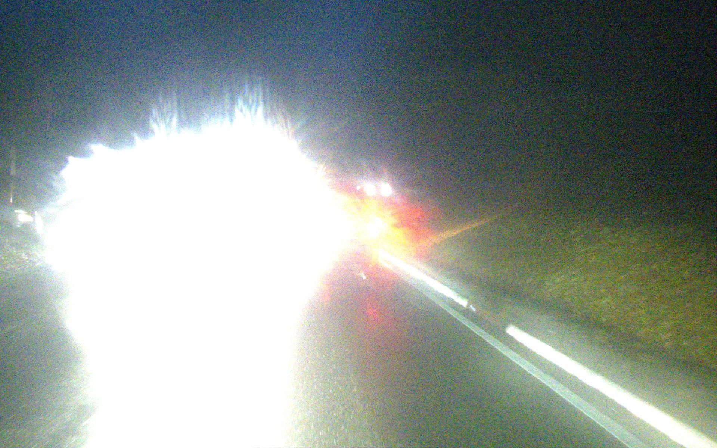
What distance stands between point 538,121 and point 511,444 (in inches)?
1463

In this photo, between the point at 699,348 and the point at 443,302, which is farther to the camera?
the point at 443,302

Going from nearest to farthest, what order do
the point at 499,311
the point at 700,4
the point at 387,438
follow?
the point at 387,438 < the point at 499,311 < the point at 700,4

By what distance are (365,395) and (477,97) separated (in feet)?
134

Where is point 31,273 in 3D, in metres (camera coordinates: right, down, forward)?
(-5.78, 0.95, 22.79)

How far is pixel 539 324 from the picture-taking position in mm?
14181

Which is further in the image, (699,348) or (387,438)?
(699,348)

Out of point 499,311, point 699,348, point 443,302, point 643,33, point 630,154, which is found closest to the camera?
point 699,348

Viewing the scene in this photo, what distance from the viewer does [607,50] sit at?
30.4 meters

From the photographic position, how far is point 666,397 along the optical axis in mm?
9159

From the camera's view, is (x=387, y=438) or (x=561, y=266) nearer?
(x=387, y=438)

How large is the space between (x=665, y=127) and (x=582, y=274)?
23.1ft

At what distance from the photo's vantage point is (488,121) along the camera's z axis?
160ft

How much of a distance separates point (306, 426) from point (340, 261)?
1369 centimetres

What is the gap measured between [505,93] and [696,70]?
21291 mm

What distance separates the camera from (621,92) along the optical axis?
3012 centimetres

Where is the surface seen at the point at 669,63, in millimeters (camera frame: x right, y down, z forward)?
(6183, -3069, 25293)

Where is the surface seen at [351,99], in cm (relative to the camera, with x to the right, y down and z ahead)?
(-26, -714, 7663)

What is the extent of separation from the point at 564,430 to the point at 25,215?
31090 mm

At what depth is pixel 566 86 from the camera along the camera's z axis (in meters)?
37.2

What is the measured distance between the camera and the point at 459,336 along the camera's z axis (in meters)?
14.6

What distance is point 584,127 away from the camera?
1408 inches

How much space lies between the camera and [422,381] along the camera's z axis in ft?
36.1
